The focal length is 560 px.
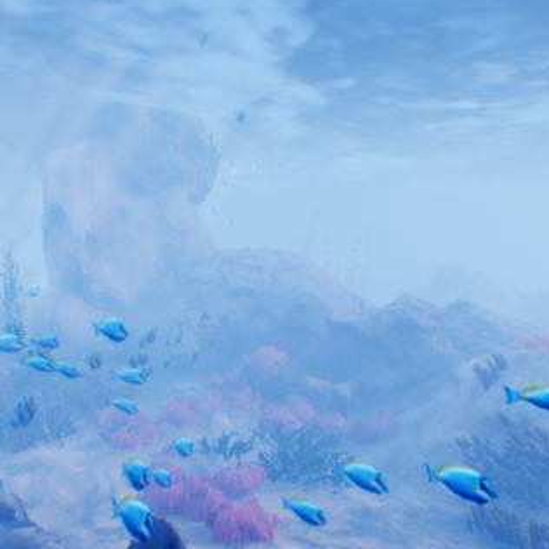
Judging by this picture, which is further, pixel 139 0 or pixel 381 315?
pixel 381 315

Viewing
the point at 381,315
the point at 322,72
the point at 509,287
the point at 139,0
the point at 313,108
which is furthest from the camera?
the point at 509,287

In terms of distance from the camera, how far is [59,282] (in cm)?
2813

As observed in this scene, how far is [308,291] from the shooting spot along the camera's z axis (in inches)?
888

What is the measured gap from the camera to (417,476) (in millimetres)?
14591

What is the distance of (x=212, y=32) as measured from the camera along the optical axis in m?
18.2

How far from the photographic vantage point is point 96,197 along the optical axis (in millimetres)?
26497

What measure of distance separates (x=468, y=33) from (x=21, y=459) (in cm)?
1851

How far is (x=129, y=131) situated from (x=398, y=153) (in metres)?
22.6

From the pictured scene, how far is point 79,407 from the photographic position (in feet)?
60.7

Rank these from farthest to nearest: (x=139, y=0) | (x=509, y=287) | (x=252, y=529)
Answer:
(x=509, y=287) > (x=139, y=0) > (x=252, y=529)

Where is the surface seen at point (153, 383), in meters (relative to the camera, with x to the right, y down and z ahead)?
(-4.56, 4.07, 20.12)

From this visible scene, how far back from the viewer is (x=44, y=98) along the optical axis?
27096mm

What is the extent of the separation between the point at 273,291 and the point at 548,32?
1305 centimetres

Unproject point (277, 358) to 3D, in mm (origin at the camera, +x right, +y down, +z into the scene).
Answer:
(-2, 3027, 19649)

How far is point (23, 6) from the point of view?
1607cm

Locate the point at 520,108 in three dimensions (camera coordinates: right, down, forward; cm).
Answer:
(1164, -790, 2849)

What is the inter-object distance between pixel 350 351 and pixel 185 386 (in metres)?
6.15

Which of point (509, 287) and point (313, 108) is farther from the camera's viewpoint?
point (509, 287)

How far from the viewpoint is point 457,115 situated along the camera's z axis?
30.1m

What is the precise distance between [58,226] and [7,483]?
14508 millimetres

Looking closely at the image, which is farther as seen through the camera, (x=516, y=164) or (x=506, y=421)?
(x=516, y=164)

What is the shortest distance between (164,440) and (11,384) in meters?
5.88
